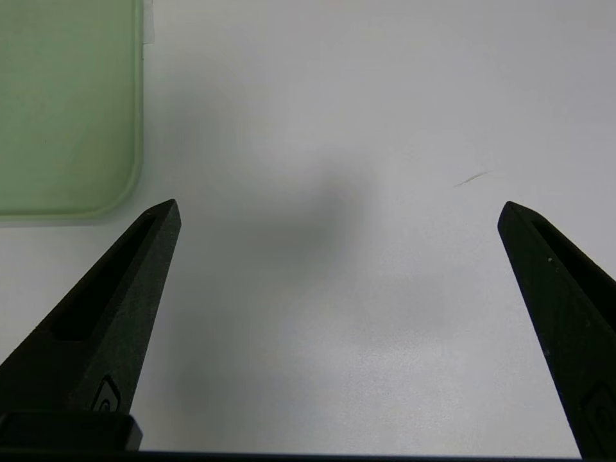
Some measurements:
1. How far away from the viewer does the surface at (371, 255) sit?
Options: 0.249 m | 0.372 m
0.249 m
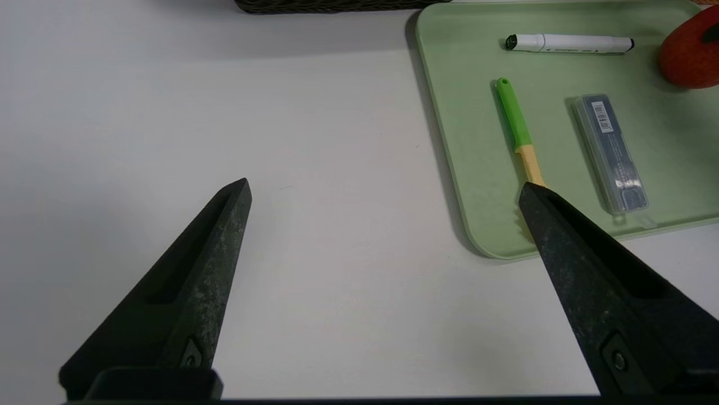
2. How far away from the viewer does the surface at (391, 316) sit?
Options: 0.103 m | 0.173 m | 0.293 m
0.293 m
